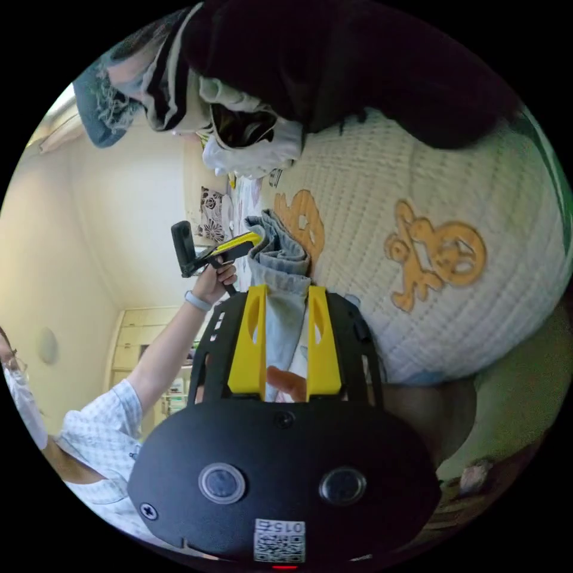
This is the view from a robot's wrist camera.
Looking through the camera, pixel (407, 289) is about 10.9 cm away.
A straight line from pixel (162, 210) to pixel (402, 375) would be 340.8 cm long.
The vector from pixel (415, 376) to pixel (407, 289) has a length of 8.2 cm.
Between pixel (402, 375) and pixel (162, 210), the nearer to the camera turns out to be pixel (402, 375).
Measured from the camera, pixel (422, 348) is 10.4 cm away.
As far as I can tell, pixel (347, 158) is 13.5 cm from the camera.
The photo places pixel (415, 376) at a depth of 11.4 cm.
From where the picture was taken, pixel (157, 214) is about 222.5 cm away.
